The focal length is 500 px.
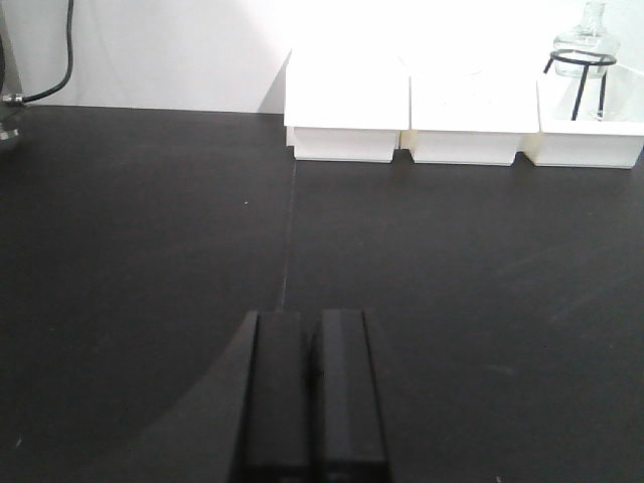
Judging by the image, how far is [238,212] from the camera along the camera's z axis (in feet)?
1.69

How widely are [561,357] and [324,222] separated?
0.792 ft

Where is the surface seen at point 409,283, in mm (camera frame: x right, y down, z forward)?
(82, 53, 413)

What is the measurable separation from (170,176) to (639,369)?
485 millimetres

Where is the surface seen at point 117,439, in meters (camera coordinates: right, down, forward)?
(-0.106, 0.121, 0.275)

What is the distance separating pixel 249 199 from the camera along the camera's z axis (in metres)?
0.54

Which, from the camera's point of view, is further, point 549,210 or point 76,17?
point 76,17

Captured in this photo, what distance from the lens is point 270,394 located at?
0.09 metres

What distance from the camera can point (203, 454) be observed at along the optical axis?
0.222ft

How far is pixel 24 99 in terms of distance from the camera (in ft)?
2.23

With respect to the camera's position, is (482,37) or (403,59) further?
(482,37)

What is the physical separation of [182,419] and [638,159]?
0.77m

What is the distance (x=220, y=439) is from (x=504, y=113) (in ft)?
2.04

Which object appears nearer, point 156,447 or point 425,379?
point 156,447

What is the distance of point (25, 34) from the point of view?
767 millimetres

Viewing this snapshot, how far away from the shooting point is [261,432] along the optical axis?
0.260ft

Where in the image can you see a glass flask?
(592,31)

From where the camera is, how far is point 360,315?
108mm
